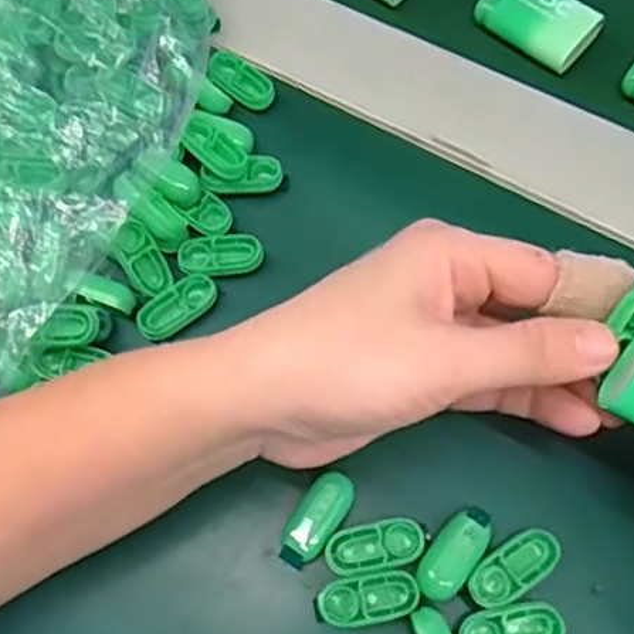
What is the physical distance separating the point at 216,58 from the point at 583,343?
8.31 inches

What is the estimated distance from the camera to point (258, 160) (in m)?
0.330

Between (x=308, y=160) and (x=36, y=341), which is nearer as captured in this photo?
(x=36, y=341)

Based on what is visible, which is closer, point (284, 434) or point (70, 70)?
point (284, 434)

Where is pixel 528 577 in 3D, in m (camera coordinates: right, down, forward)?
(0.072, 0.089, 0.276)

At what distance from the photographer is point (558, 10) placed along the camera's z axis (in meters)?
0.365

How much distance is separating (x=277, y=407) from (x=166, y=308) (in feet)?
0.338

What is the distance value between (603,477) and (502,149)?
5.58 inches

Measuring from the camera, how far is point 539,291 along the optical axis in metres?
0.243

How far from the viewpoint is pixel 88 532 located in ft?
0.815

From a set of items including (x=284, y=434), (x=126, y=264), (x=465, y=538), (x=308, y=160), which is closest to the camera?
(x=284, y=434)

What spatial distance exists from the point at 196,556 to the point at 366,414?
4.16 inches

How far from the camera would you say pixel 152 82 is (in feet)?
1.036

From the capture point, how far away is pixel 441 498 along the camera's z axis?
29.9cm

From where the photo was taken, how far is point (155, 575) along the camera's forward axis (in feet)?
0.938

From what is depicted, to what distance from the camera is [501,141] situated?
1.136 feet

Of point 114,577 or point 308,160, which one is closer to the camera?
point 114,577

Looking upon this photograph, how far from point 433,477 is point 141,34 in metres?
0.210

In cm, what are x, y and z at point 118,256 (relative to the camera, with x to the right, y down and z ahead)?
(-7.7, -2.4, 30.7)

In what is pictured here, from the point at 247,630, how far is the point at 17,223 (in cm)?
17.2

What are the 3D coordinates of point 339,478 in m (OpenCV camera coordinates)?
(0.008, 0.058, 0.287)

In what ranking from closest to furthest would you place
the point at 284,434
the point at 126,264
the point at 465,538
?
1. the point at 284,434
2. the point at 465,538
3. the point at 126,264

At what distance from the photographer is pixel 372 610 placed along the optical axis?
27.3cm
